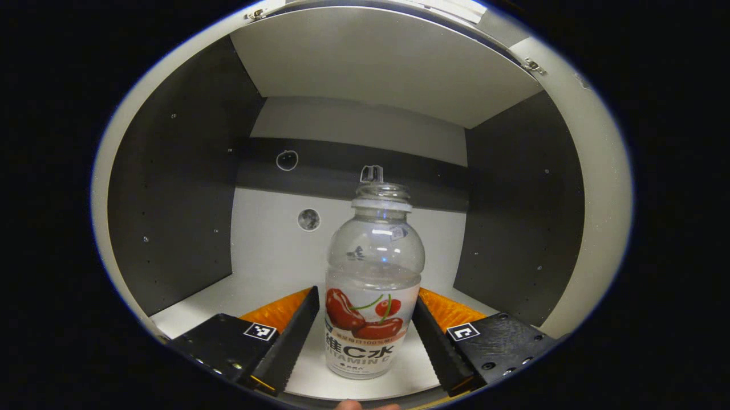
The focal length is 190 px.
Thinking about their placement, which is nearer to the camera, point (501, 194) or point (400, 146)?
point (501, 194)

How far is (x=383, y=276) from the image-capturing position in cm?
8.8

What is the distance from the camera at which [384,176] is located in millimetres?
322

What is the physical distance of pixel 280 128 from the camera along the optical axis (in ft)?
0.978

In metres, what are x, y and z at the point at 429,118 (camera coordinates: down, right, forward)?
(-0.224, 0.143, 0.337)

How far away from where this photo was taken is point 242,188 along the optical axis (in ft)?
0.952

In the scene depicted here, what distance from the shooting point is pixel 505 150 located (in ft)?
0.788

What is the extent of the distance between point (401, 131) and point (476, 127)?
7.30 inches

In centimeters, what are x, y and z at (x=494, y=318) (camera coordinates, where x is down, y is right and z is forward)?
(7.1, 7.4, 6.4)

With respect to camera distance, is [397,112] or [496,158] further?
[397,112]

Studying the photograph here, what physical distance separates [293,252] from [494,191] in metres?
0.391

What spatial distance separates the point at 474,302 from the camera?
0.886 feet

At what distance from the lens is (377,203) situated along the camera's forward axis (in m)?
0.099

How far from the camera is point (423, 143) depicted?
333 millimetres

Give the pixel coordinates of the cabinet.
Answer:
(171, 188)

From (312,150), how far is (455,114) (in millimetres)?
305

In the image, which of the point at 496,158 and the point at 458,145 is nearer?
the point at 496,158

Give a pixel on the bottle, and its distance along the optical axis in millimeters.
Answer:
[370, 285], 85 millimeters

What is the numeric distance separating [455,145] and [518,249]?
27.2cm
